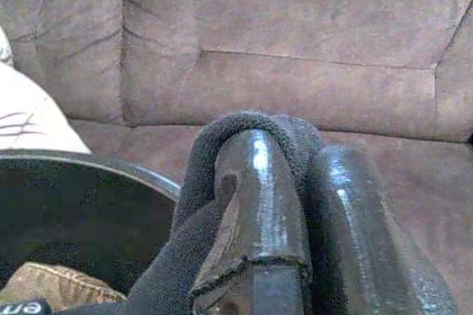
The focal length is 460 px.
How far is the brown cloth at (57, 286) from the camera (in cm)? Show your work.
Physical size ~ 7.7 cm
Endpoints: (7, 284), (116, 290)
Apparent size = sqrt((116 - 7)**2 + (290 - 284)**2) = 109 px
Depth = focal length * physical size / apparent size = 460 * 7.7 / 109 = 32.5 cm
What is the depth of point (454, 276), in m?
0.594
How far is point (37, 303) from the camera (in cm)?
23.4
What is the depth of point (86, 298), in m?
0.328
